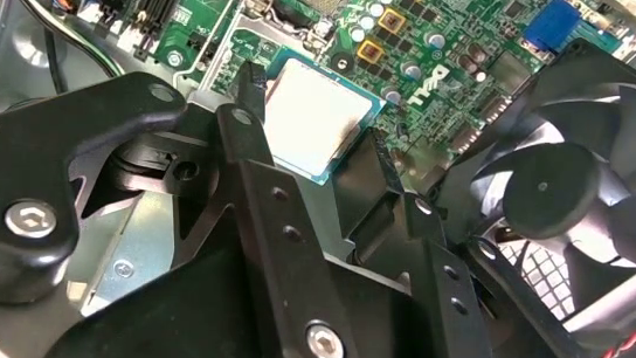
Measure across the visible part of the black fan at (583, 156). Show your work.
Physical span: about 6.7 cm
Endpoints: (533, 242), (635, 71)
Span in the image = sqrt((635 - 533)^2 + (242 - 71)^2) = 199 px
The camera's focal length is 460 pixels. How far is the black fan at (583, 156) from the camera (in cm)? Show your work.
Depth = focal length * physical span / span in the image = 460 * 6.7 / 199 = 15.5 cm
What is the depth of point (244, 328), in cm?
6.7
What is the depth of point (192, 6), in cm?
23.2
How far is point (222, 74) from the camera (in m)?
0.25
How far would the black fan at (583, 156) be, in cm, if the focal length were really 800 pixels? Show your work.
Depth = focal length * physical span / span in the image = 800 * 6.7 / 199 = 26.9 cm
